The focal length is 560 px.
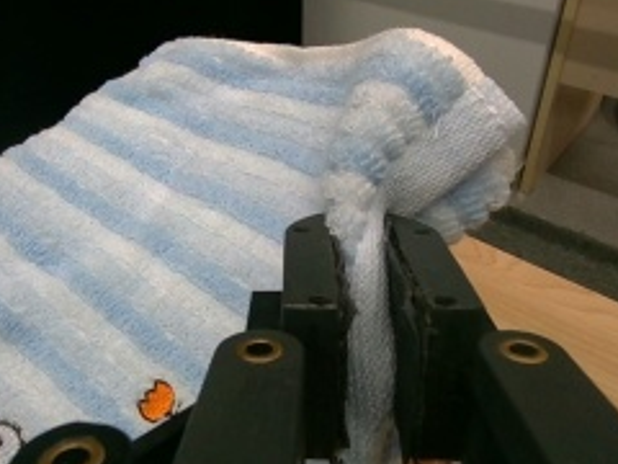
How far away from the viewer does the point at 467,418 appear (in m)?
0.075

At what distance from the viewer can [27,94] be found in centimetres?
101.4

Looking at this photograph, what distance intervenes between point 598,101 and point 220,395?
1994 mm

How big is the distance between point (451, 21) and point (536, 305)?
1.071 m

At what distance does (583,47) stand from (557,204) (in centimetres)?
40.8

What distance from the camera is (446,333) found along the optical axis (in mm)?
74

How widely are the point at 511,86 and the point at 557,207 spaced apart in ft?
1.135

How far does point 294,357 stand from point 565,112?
1564mm

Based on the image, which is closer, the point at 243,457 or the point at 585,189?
the point at 243,457

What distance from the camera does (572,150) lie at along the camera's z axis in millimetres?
1637

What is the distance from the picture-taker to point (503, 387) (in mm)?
62

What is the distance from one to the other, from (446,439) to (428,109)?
6.4cm

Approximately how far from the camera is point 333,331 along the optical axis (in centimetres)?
7.7

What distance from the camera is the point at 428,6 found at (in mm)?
1325

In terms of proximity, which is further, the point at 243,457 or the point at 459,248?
the point at 459,248

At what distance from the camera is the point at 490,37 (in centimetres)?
128.8

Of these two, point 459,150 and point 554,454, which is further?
point 459,150

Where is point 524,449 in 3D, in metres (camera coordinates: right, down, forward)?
(0.022, 0.022, 0.056)

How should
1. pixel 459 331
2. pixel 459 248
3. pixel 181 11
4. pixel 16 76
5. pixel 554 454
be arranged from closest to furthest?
pixel 554 454, pixel 459 331, pixel 459 248, pixel 16 76, pixel 181 11

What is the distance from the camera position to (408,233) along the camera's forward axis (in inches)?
3.80

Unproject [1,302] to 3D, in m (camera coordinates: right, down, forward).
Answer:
(-0.067, 0.015, 0.122)

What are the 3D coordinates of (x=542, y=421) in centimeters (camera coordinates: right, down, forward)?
(2.3, 1.9, 5.6)

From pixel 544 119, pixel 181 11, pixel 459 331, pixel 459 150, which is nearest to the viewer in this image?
pixel 459 331
